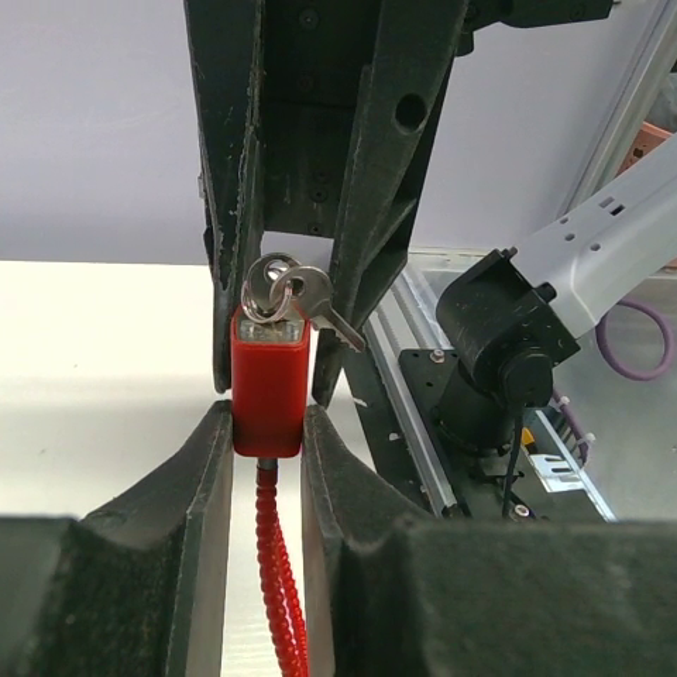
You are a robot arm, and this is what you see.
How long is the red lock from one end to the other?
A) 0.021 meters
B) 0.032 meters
B
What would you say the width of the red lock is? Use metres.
0.017 meters
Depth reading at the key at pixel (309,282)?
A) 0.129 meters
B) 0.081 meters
A
